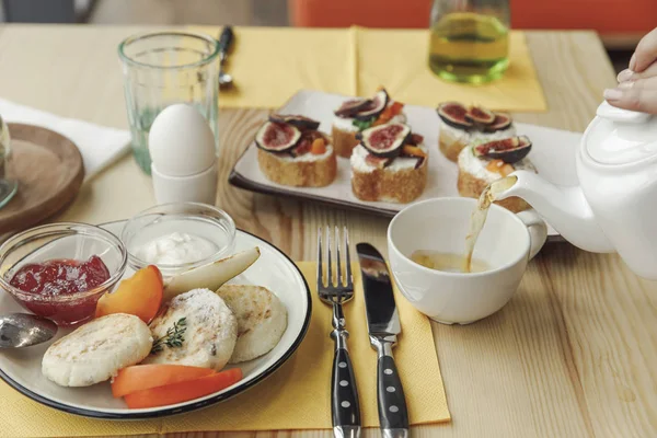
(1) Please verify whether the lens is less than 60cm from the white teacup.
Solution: no
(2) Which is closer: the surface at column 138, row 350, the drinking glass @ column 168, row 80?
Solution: surface at column 138, row 350
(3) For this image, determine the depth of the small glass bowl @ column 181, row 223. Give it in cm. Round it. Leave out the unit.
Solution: 82
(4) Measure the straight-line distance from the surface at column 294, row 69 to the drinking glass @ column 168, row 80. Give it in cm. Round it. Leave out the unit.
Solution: 20
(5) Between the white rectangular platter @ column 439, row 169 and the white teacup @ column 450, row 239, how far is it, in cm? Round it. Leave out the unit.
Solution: 14
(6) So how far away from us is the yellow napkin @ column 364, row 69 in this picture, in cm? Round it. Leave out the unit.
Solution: 109
